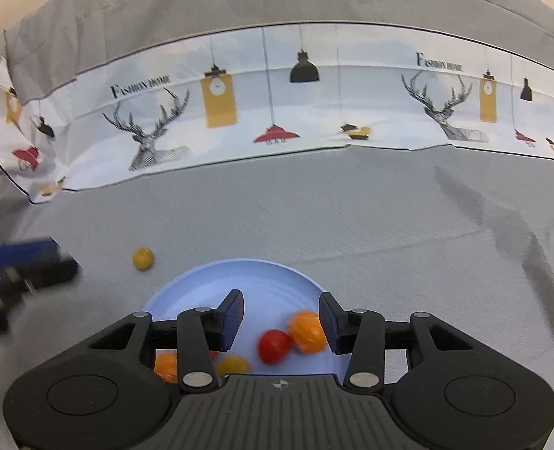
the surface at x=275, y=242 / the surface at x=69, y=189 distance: 17 inches
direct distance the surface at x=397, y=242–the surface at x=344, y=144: 8 inches
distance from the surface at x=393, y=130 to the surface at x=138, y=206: 18 inches
